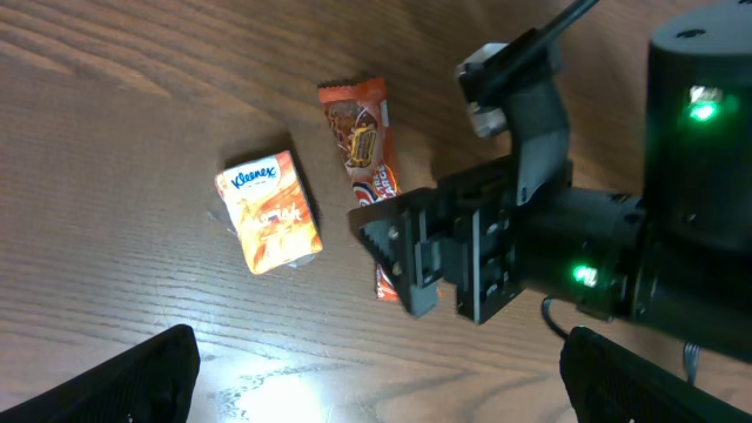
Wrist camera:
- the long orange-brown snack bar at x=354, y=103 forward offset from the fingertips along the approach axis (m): 0.214
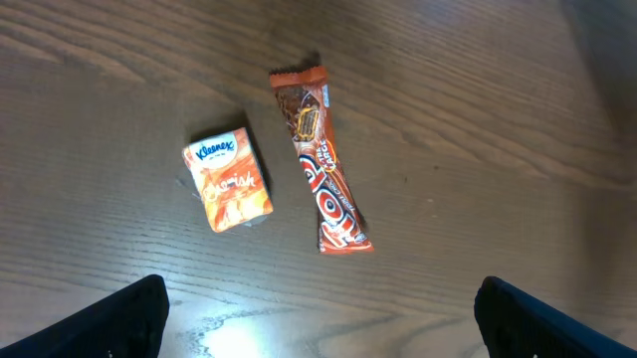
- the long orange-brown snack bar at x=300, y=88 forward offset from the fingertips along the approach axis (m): 0.214
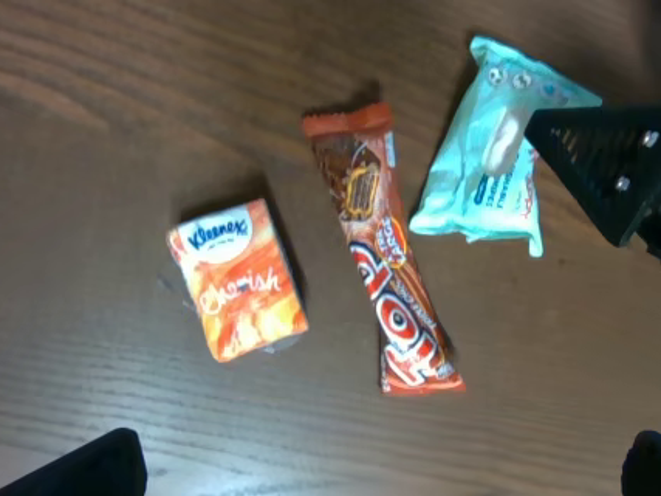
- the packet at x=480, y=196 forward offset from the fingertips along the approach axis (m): 0.207
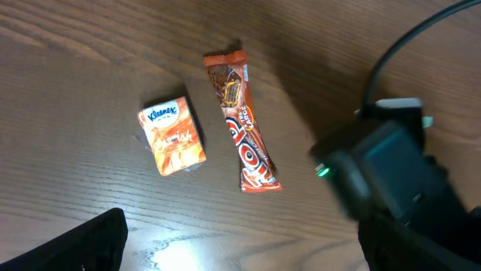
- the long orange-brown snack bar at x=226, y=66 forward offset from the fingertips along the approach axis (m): 0.214
